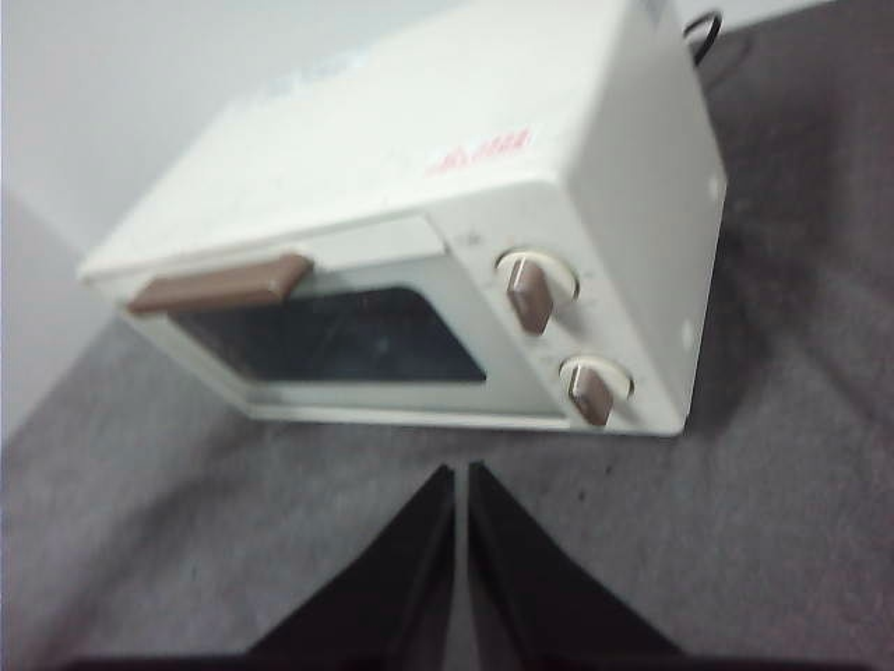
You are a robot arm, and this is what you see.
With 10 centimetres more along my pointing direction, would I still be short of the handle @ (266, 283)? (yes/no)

Yes.

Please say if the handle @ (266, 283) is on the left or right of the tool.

left

